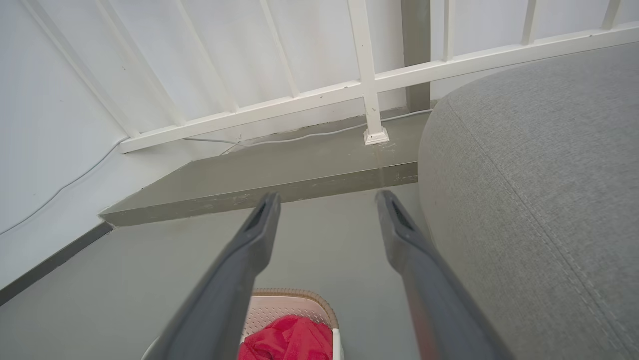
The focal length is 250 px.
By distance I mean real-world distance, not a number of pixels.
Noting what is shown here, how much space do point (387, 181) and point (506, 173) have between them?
0.445m

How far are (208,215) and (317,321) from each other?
1.873 feet

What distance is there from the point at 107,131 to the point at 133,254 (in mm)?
408

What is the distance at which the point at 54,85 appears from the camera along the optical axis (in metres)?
0.653

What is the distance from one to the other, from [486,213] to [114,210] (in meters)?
1.084

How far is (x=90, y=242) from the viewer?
0.861 m

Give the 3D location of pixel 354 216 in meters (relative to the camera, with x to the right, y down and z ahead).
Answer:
(0.092, 0.095, 0.625)

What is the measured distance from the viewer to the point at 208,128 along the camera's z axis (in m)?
0.743

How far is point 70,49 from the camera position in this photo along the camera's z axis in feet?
2.075

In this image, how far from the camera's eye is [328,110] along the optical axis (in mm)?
918

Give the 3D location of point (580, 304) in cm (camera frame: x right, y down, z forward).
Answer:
(15.3, 7.3, 13.4)

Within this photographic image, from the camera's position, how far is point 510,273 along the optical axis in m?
0.184

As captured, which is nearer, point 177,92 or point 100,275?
point 100,275

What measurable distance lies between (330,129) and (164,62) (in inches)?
25.22

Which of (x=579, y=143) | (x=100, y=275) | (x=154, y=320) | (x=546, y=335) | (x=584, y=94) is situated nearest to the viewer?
(x=546, y=335)

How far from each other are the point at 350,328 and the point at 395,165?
15.10 inches

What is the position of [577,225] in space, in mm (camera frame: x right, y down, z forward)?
(171, 30, 154)

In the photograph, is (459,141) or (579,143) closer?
(579,143)

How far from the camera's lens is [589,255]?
141 millimetres

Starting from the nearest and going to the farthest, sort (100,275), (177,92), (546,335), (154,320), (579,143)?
(546,335)
(579,143)
(154,320)
(100,275)
(177,92)

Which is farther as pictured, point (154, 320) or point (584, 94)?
point (154, 320)

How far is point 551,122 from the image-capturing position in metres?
0.214

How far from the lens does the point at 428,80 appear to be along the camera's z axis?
0.609 m
